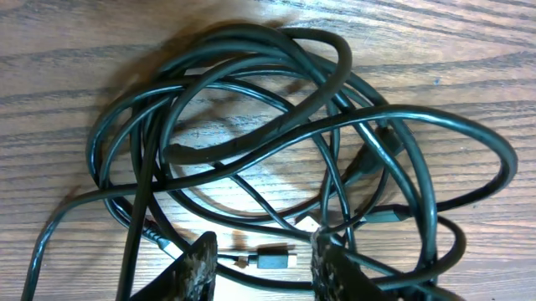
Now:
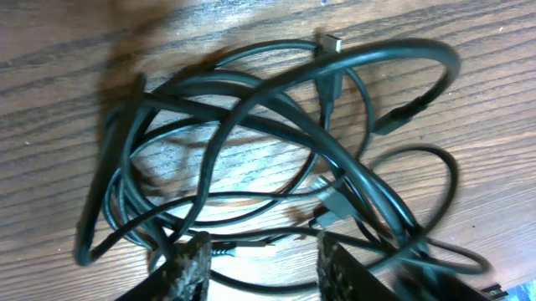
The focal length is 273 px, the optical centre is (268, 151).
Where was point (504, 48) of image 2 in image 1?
out of view
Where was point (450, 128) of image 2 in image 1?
[501, 204]
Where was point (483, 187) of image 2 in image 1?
[514, 264]
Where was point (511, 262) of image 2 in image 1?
out of view
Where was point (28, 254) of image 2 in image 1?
[107, 238]
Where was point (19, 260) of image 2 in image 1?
[98, 242]
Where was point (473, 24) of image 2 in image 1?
out of view
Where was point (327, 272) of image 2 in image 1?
on the gripper
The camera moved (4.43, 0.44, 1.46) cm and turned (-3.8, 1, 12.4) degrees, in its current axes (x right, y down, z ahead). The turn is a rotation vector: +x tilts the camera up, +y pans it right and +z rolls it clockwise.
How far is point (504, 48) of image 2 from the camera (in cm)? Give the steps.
Match in image 1: out of view, so can't triangulate
Depth by eye ≈ 15.4 cm
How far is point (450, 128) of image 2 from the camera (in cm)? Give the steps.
Match in image 1: (501, 204)
Lens distortion: small
Without the rotation = (501, 204) rotated by (3.8, -1, -12.4) degrees = (496, 135)
Shift in x = 496 - 450 = 46 px
Pixels from centre = 496 - 268 = 228 px
Depth = (focal length * move right - pixels from centre * move ahead) / shift = (273 * 4.43 - 228 * 1.46) / 46 = (1209.39 - 332.88) / 46 = 876.51 / 46 = 19.1 cm
